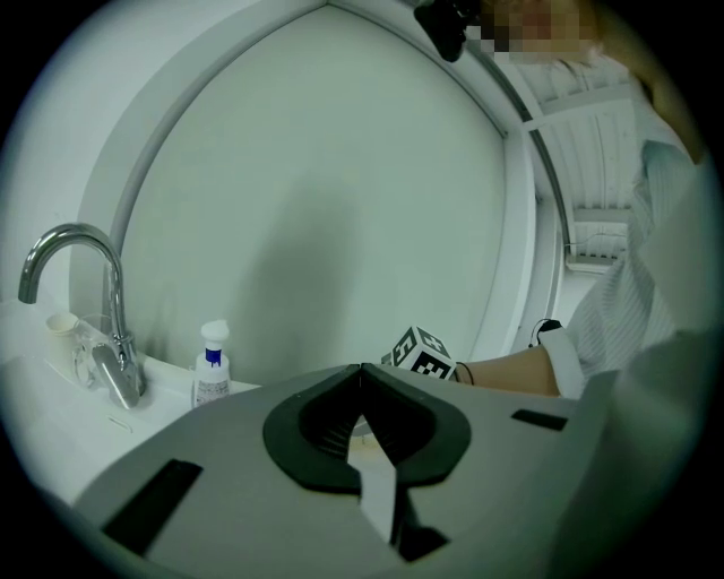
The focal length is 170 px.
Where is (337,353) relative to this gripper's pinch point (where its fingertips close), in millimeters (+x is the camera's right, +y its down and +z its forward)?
(-77, 146, 378)

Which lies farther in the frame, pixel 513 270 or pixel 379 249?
pixel 513 270

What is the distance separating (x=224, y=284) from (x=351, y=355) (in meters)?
0.403

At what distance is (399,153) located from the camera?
1.621ft

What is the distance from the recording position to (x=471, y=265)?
719 millimetres

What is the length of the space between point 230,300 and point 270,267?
13.0 centimetres

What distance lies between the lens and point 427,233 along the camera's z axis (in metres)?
0.578

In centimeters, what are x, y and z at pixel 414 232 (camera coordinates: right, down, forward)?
(18.4, -18.6, 55.4)

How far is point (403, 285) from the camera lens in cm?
55.8

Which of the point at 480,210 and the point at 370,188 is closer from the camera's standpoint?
the point at 370,188

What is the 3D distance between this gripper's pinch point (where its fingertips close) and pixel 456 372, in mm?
183

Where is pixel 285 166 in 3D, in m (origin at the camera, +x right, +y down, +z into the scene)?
(-0.193, -0.310, 0.365)

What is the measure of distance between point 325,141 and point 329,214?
0.223 metres

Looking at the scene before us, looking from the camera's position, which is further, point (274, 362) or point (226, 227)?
point (274, 362)

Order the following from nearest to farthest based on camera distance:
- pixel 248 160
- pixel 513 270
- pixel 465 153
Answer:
pixel 248 160
pixel 465 153
pixel 513 270

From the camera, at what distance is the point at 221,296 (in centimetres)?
34.3

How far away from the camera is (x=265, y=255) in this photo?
378 mm

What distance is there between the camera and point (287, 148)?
0.358 meters

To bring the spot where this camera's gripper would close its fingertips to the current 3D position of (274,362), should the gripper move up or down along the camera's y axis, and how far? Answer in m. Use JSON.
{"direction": "down", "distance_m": 0.153}

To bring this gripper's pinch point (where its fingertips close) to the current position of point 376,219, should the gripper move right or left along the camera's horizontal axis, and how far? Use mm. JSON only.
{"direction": "right", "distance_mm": 38}

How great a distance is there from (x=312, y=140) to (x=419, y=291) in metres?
0.584

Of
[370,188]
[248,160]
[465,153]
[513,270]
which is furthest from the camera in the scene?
[513,270]

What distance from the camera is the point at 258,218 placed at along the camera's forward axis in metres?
0.360

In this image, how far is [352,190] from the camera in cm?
44.7

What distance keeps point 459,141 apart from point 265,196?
918 millimetres

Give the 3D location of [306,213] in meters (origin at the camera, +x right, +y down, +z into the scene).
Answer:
(-0.140, -0.189, 0.405)

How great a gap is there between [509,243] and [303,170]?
1.101 metres
